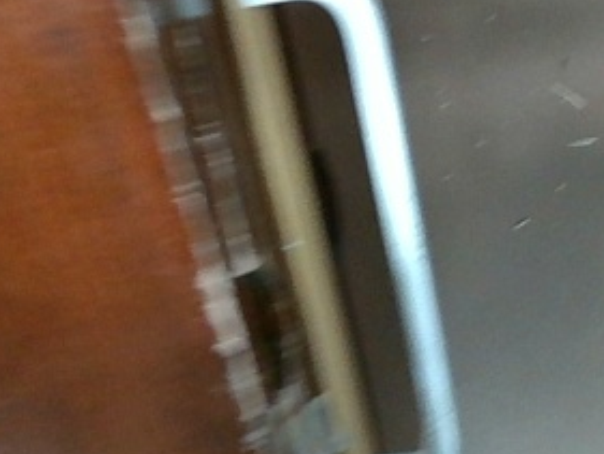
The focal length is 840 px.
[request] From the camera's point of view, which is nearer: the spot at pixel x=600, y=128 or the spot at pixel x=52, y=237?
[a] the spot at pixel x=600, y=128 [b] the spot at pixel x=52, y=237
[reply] [b]
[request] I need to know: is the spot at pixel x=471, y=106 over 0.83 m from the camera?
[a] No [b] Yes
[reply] [a]
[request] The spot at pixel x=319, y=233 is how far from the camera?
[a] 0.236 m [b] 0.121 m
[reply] [a]
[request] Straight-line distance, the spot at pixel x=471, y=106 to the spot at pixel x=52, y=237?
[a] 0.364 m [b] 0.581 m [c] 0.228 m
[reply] [c]
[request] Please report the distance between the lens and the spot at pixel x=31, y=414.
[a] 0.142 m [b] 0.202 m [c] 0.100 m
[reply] [b]
